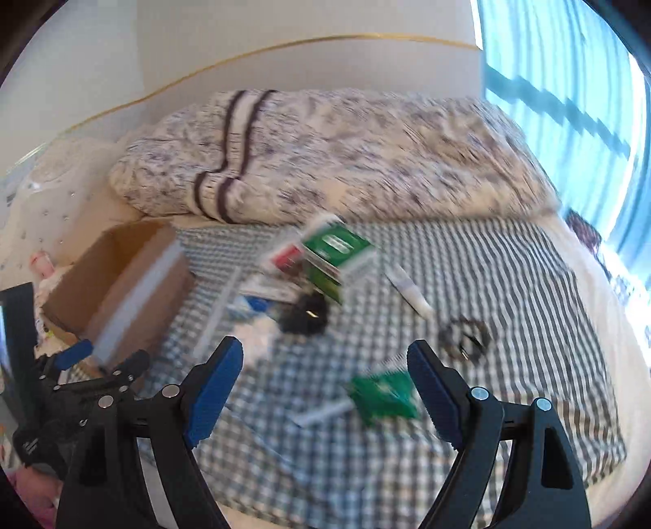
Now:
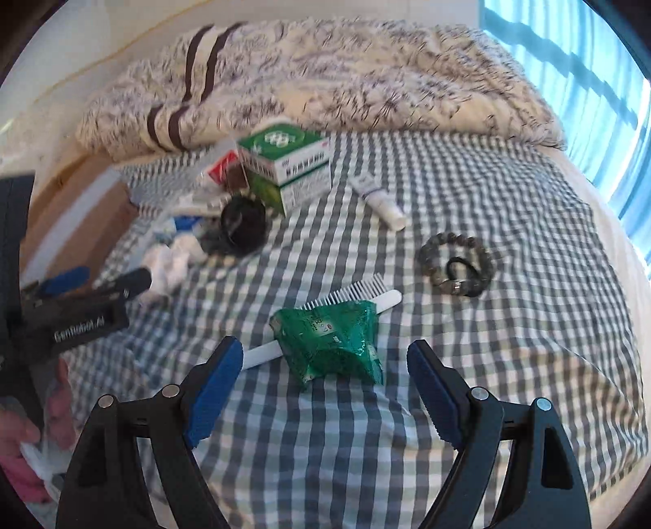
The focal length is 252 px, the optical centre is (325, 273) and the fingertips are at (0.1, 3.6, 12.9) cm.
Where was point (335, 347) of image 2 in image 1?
[391, 399]
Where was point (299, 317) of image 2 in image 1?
[367, 382]
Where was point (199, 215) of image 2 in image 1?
[269, 298]
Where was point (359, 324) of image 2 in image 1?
[403, 383]
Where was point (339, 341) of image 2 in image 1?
[392, 395]
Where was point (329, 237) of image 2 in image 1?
[377, 323]
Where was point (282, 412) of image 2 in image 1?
[354, 440]
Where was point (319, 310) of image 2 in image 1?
[377, 376]
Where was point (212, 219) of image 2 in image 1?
[282, 303]
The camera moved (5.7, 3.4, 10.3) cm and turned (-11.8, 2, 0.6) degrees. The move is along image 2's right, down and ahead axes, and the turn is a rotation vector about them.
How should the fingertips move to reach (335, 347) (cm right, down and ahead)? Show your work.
In image 1: (391, 399)
Lens distortion: too large to triangulate
Estimated depth: about 16.0 cm
Right of the camera: about 0.6 cm
Down from the camera: about 4.9 cm
From the fingertips = (right, down, depth) - fingertips = (0.6, 4.9, 16.0) - (0.1, 3.6, 12.9) = (0.5, 1.3, 3.1) cm
Would closing now pinch that exact spot? no
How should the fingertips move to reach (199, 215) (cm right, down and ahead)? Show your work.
In image 1: (269, 298)
Lens distortion: too large to triangulate
Estimated depth: about 28.2 cm
Right of the camera: about -16.0 cm
Down from the camera: about -7.3 cm
From the fingertips = (right, down, depth) - fingertips = (-16.0, -7.3, 28.2) - (0.1, 3.6, 12.9) = (-16.1, -10.9, 15.3) cm
Would closing now pinch that exact spot? no
